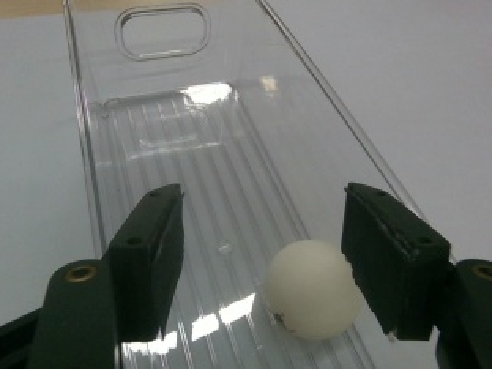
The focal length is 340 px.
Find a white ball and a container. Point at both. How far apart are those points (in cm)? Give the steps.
White ball: at (313, 292), depth ≈ 13.5 cm
Container: at (215, 114), depth ≈ 23.3 cm
Difference across the image ≈ 10.1 cm
Depth difference = 23.3 - 13.5 = 9.8 cm
Straight-line distance = √(difference across the image² + depth difference²) = √(10.1² + 9.8²) = 14.1 cm
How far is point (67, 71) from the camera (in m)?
0.245
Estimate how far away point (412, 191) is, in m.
0.211
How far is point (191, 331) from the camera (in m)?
0.156
